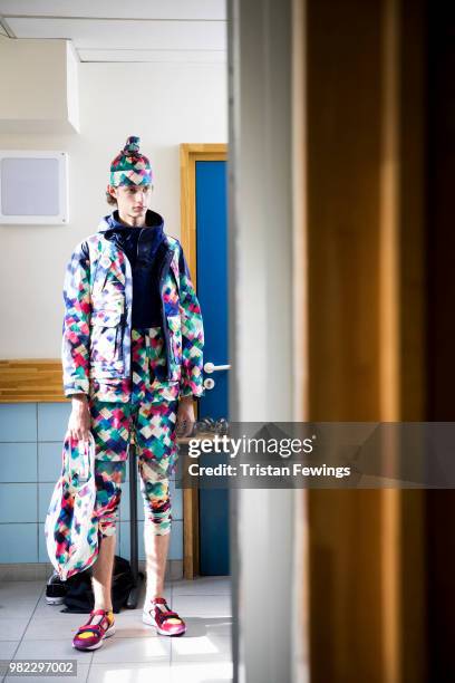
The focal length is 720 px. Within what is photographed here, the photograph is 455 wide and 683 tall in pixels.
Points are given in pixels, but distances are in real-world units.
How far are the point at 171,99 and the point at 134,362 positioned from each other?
128cm

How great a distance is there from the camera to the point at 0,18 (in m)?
2.62

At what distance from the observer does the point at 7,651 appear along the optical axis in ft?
7.80

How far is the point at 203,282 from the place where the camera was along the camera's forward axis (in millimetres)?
3117

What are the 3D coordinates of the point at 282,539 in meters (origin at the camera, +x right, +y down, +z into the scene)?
(0.05, 0.18, 0.64)

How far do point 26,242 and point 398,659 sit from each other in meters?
2.77

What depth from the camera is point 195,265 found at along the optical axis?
122 inches

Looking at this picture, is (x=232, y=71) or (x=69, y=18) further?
(x=69, y=18)

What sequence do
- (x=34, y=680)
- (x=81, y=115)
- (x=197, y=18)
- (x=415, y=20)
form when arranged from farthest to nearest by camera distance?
(x=81, y=115)
(x=197, y=18)
(x=34, y=680)
(x=415, y=20)

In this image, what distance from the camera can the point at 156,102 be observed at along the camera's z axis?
3.09 m

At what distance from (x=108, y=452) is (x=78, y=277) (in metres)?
0.60

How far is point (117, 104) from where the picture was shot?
3.08 metres

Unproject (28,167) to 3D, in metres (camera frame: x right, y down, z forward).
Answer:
(-0.84, -0.73, 3.04)

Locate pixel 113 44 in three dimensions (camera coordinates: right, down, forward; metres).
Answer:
(-0.45, -1.17, 2.85)

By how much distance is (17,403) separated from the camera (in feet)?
10.0

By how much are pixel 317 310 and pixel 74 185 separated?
265 cm

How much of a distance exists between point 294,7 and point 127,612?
2.53m

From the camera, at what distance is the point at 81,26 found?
105 inches

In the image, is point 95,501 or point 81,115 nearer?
point 95,501

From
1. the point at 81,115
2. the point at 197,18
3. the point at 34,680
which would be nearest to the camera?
the point at 34,680

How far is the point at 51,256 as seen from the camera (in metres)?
3.09

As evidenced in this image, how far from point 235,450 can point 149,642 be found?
1996 millimetres
